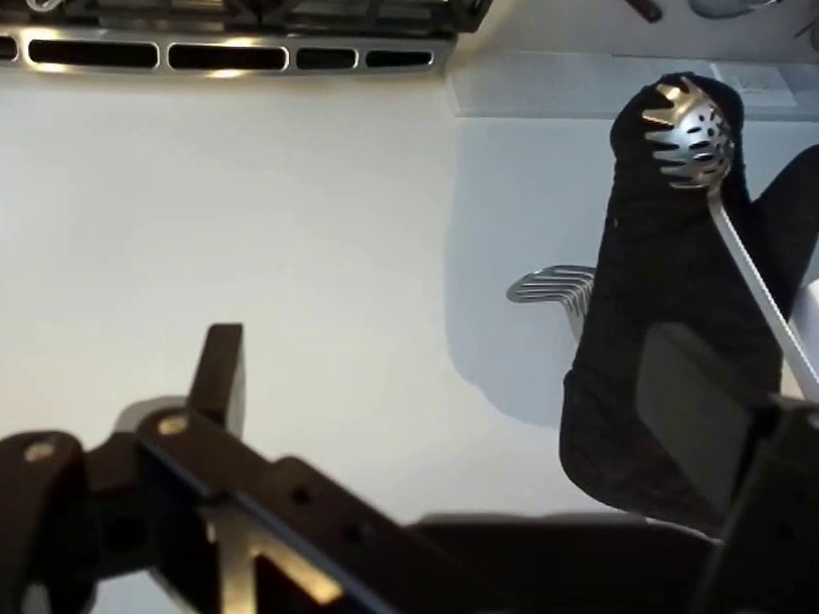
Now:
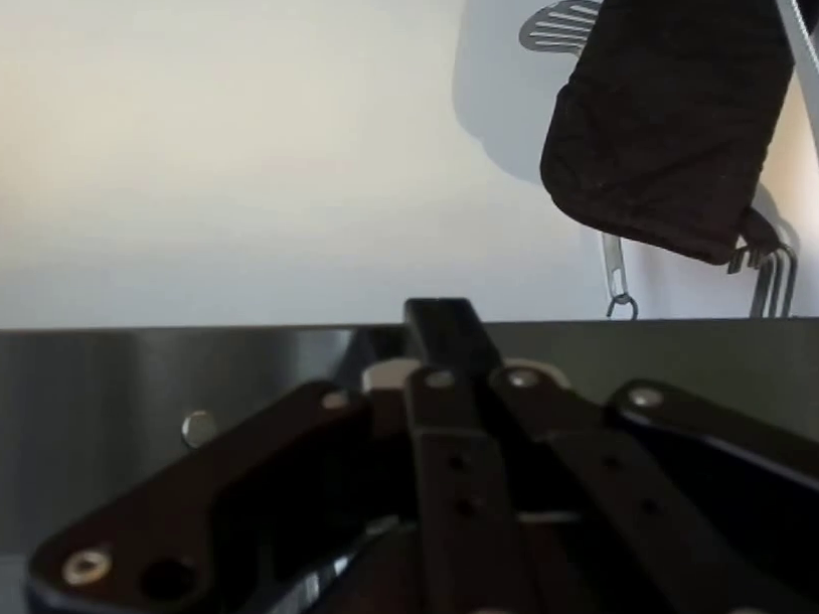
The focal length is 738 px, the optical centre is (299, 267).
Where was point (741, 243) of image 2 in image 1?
hidden
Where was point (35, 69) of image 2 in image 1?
[44, 372]
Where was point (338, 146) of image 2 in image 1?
[346, 413]
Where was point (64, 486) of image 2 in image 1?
out of view
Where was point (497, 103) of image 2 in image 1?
[492, 350]
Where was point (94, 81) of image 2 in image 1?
[102, 376]
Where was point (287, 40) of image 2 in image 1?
[286, 313]
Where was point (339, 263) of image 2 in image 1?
hidden
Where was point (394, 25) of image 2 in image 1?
[385, 286]
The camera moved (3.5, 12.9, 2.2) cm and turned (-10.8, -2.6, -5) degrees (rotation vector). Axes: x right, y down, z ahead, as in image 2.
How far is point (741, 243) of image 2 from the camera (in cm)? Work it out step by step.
In image 1: hidden, so can't triangulate
Depth by eye ≈ 50.2 cm
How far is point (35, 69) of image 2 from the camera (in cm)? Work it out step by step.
In image 1: (44, 372)
Lens distortion: small
Corrected for the turn = (44, 372) rotated by (10.8, 2.6, 5) degrees = (80, 211)
Disparity in y = 211 − 69 = 142 px
Pixels from centre = 211 − 267 = -56 px
Depth = (focal length × move down − pixels from centre × move ahead) ÷ disparity = (738 × 12.9 − (-56) × 2.2) ÷ 142 = (9520.2 − (-123.2)) ÷ 142 = 9643.4 ÷ 142 = 67.9 cm
